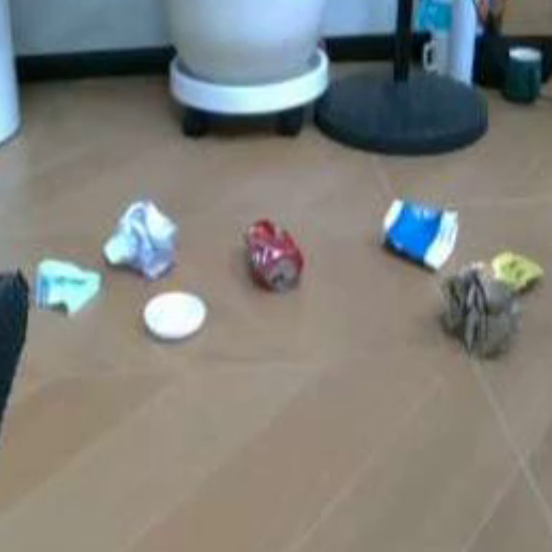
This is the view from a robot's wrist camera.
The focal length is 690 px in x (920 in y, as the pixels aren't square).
Does the garbage at column 140, row 244 stretch wider than 6 centimetres?
(A) No
(B) Yes

B

